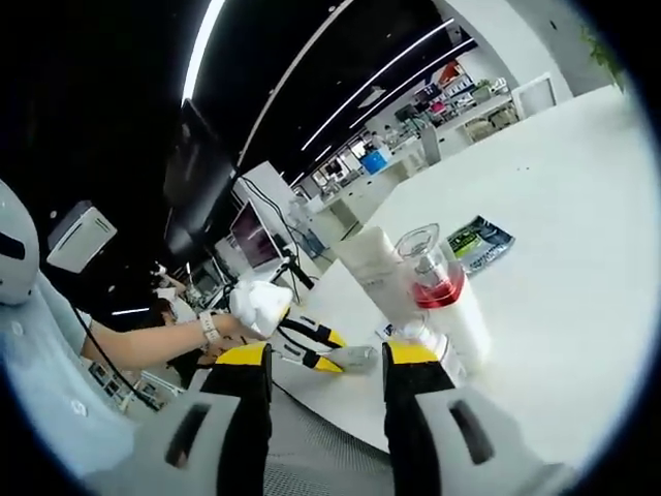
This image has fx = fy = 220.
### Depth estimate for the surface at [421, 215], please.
Approx. 23.7 in

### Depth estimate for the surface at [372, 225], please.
Approx. 34.6 in

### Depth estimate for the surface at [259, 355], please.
Approx. 3.5 in

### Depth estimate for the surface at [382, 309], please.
Approx. 7.6 in

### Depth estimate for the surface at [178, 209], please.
Approx. 34.5 in

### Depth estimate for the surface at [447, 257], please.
Approx. 5.4 in

